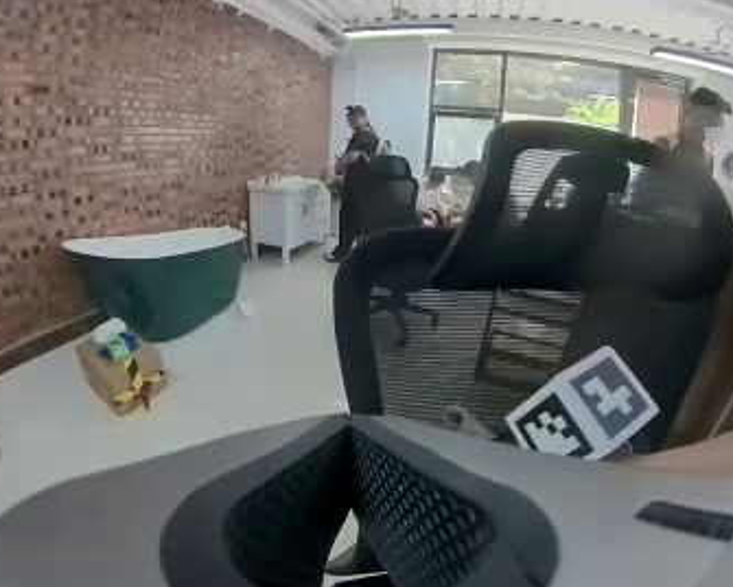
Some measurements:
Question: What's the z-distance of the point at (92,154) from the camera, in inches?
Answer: 61.3 in.

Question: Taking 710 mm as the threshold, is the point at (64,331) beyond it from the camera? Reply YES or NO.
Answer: YES.

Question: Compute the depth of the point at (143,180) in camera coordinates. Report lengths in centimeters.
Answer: 195.4 cm.

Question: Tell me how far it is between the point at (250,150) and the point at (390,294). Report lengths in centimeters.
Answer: 318.2 cm.

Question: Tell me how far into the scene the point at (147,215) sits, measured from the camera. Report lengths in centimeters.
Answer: 206.5 cm.

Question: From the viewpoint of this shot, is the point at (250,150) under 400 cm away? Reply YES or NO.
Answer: YES.

